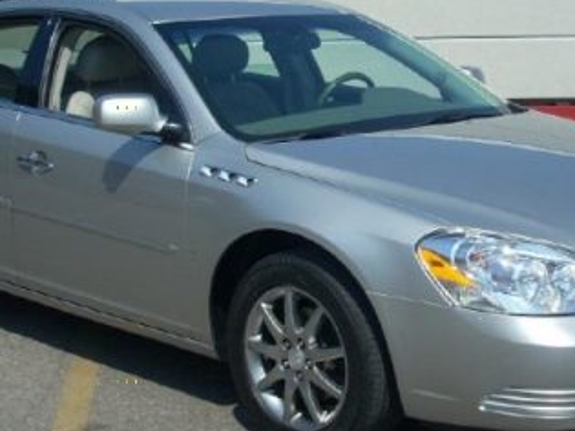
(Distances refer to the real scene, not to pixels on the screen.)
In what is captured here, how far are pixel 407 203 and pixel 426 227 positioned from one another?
14 centimetres

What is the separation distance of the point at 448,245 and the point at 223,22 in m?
1.79

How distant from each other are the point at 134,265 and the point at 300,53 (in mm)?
1165

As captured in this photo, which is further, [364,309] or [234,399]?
[234,399]

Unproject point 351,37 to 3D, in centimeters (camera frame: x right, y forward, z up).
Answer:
(29, 571, 80)

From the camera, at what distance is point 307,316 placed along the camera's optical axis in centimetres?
438

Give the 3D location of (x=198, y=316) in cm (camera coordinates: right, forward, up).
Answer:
(-33, 473, -37)

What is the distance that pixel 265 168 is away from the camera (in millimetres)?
4484

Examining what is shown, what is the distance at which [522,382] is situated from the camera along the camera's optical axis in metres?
3.86

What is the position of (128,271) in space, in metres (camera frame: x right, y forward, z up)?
(-0.61, 4.95, -0.21)

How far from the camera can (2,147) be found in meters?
5.48

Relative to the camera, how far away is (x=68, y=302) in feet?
17.4

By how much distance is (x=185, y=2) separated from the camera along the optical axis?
5575 mm

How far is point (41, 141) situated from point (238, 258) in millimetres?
1187

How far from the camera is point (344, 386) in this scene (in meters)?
4.24

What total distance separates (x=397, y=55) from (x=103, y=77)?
1349 millimetres

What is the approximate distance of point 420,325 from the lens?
3983mm

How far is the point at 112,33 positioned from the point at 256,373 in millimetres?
1631

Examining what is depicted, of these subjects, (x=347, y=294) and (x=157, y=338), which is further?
(x=157, y=338)

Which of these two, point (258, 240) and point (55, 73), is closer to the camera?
point (258, 240)

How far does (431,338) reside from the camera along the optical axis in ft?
13.0
